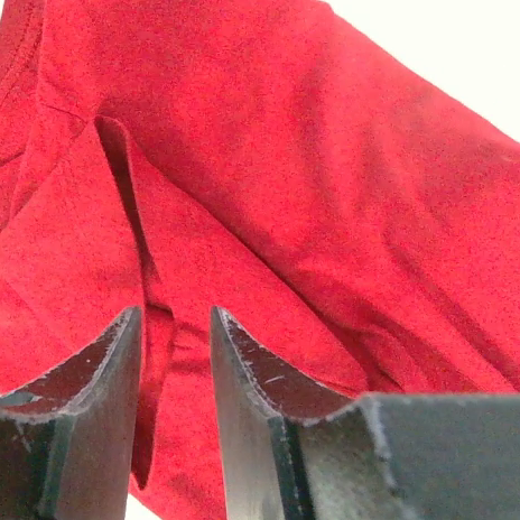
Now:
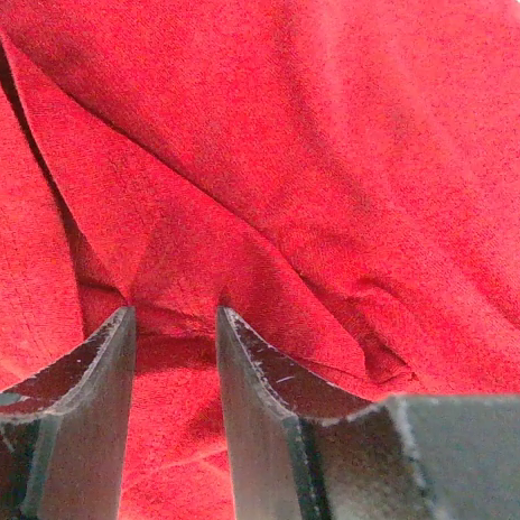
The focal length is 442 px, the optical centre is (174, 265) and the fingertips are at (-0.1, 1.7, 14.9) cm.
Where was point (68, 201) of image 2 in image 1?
[151, 247]
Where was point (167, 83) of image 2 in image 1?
[225, 166]
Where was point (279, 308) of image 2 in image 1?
[297, 336]
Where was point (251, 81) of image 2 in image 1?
[284, 165]
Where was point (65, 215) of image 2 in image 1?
[144, 257]
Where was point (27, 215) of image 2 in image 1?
[116, 253]
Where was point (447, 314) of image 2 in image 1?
[433, 349]
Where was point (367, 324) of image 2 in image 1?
[369, 354]
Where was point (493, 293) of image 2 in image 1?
[472, 335]
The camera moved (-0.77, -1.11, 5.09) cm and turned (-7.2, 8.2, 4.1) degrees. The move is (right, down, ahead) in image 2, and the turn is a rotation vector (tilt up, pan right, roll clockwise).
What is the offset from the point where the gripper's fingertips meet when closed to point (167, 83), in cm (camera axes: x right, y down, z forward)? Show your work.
In image 1: (225, 166)
Lens distortion: small
Without the rotation = (225, 166) rotated by (7.2, -8.2, -4.1) degrees = (153, 105)
Disparity in y = 105 - 83 = 22 px
Pixels from centre = 105 - 265 = -160 px
Depth = (focal length * move down - pixels from centre * move ahead) / disparity = (442 * (-1.11) - (-160) * 5.09) / 22 = (-490.62 - (-814.4)) / 22 = 323.78 / 22 = 14.7 cm
Right of the camera = (x - centre x) * depth / focal length = (167 - 174) * 14.7 / 442 = -0.2 cm
Down from the camera = (y - centre y) * depth / focal length = (83 - 265) * 14.7 / 442 = -6.1 cm
Offset = (right, down, depth) - fingertips = (-0.2, -6.1, 14.7) - (-0.1, 1.7, 14.9) = (-0.1, -7.8, -0.2) cm
Would closing now pinch that exact spot? no
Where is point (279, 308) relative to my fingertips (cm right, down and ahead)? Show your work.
In image 1: (297, 336)
Lens distortion: small
Without the rotation = (297, 336) rotated by (7.2, -8.2, -4.1) degrees = (233, 272)
Disparity in x = 233 - 279 = -46 px
Pixels from centre = 233 - 174 = 59 px
Depth = (focal length * move right - pixels from centre * move ahead) / disparity = (442 * (-0.77) - 59 * 5.09) / (-46) = (-340.34 - 300.31) / (-46) = -640.65 / (-46) = 13.9 cm
Right of the camera = (x - centre x) * depth / focal length = (279 - 174) * 13.9 / 442 = 3.3 cm
Down from the camera = (y - centre y) * depth / focal length = (308 - 265) * 13.9 / 442 = 1.4 cm
Offset = (right, down, depth) - fingertips = (3.3, 1.4, 13.9) - (-0.1, 1.7, 14.9) = (3.4, -0.3, -1.0) cm
Would closing now pinch that exact spot? maybe
